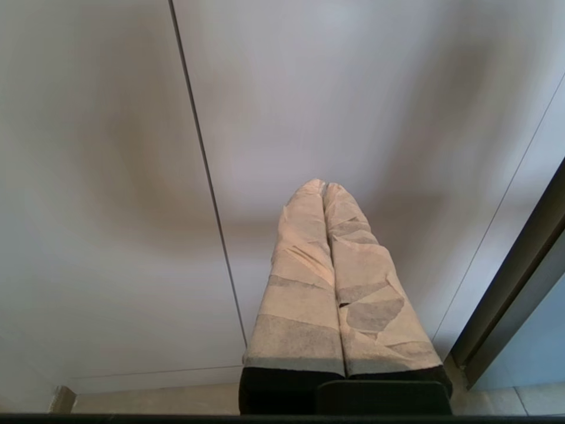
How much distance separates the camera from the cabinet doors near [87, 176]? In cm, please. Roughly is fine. ~52 cm
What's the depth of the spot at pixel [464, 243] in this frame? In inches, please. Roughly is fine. ~27 in
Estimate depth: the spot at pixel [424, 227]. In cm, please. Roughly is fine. ~65 cm
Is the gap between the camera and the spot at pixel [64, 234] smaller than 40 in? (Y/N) Y
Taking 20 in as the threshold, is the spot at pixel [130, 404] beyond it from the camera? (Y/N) Y
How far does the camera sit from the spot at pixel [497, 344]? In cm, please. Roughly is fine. ~88 cm
